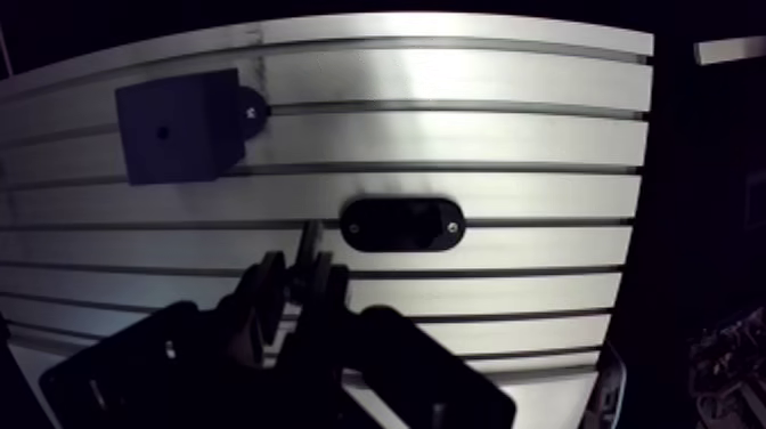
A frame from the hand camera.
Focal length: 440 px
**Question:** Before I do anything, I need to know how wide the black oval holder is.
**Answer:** That'd be about 4.5 centimeters.

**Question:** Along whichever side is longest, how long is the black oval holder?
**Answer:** Estimated 10.4 centimeters.

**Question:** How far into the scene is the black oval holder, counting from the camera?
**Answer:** The camera is 35.1 centimeters from the black oval holder.

